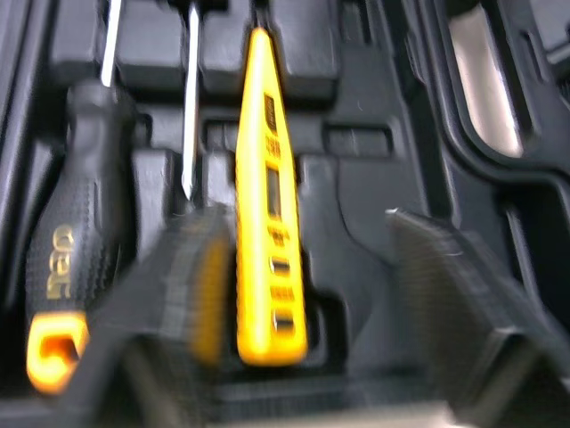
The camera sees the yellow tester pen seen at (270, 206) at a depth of 10.7 cm.
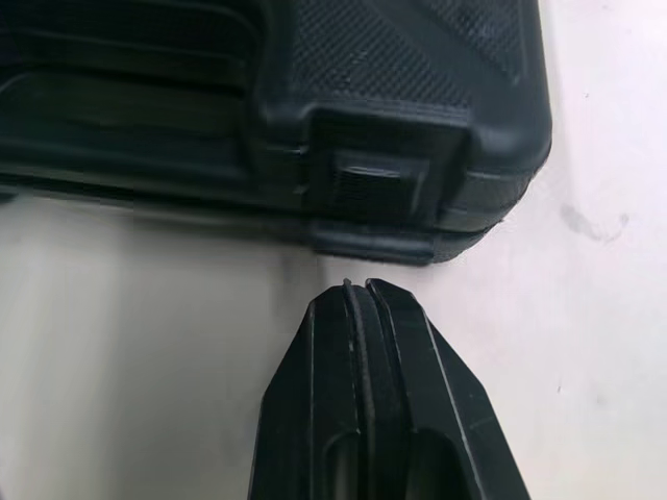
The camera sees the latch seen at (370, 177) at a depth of 8.4 cm.
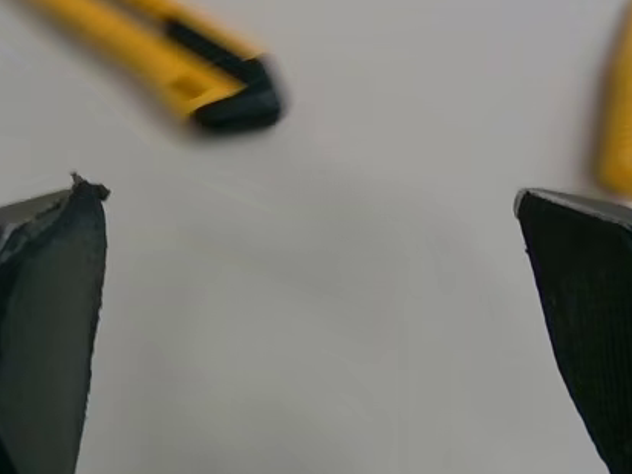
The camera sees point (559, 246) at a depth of 8.9 cm.
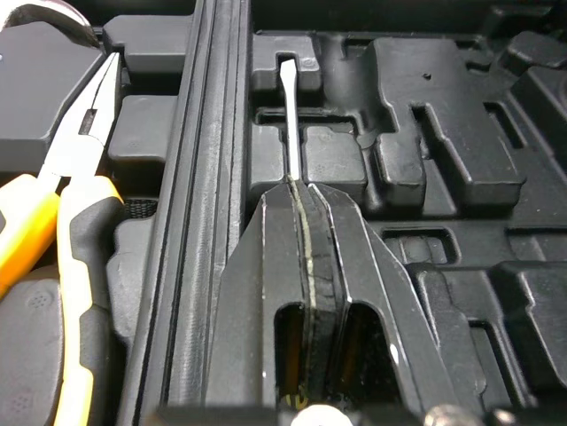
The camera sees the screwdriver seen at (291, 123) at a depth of 12.5 cm.
